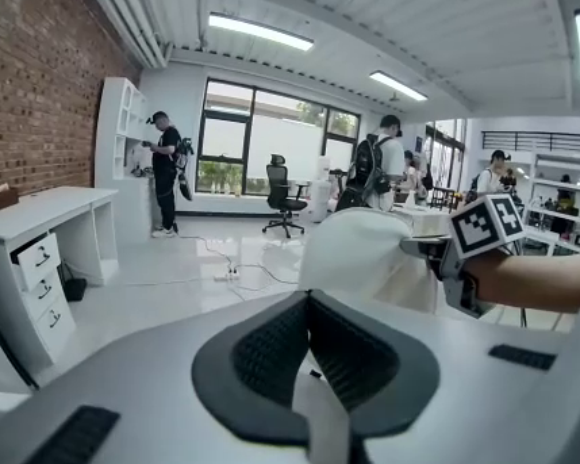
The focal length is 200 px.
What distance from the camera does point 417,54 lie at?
5.696 ft

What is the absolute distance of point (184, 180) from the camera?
2.368 m

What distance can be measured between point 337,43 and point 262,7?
1.083 m

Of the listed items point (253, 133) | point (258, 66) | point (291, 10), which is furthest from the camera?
point (253, 133)

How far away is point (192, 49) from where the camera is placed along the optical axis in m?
2.272

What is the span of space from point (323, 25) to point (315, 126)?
2.416m

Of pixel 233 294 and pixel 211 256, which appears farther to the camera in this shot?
pixel 211 256

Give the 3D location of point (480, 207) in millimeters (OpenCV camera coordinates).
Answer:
(229, -20, 188)

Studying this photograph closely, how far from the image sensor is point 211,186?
351.0 cm

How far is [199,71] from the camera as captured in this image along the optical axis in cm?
256.5

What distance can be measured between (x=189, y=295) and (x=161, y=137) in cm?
180.1

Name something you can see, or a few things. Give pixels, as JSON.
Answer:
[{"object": "cushion", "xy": [353, 253]}]

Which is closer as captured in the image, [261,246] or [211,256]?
[211,256]

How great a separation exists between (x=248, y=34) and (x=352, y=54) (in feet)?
4.872

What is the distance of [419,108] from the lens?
141.11 inches

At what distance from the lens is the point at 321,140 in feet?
12.970

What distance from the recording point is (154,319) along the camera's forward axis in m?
1.213

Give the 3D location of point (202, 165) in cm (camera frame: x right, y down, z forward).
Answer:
(-156.4, -112.3, 333.3)
